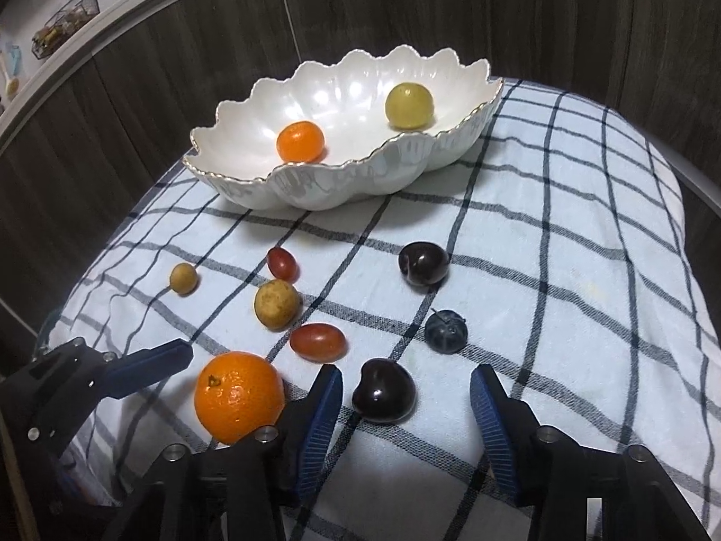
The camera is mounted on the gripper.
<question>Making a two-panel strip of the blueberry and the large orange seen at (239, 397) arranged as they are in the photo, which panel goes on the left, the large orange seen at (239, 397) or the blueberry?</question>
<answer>the large orange</answer>
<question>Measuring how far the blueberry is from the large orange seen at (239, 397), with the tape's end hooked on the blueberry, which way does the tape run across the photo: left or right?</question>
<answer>left</answer>
